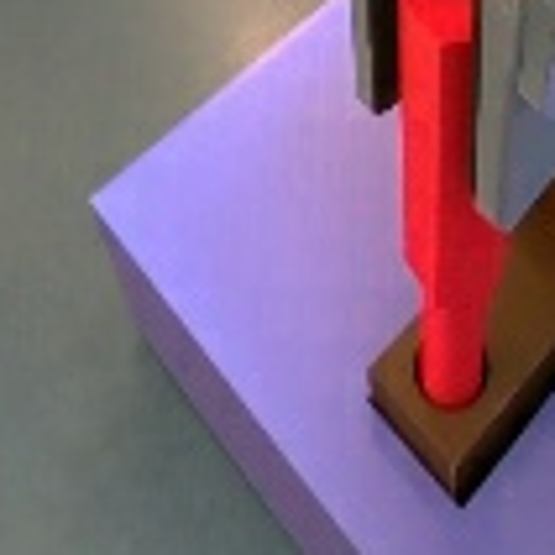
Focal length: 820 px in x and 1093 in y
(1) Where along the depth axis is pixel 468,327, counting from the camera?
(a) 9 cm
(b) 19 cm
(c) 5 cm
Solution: b
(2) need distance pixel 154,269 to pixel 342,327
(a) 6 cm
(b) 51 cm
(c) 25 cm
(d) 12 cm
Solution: a
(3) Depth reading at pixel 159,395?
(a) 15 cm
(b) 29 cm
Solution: b
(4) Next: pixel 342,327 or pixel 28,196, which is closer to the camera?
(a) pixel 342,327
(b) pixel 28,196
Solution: a
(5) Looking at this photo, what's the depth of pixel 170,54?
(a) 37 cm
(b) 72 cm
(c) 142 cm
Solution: a
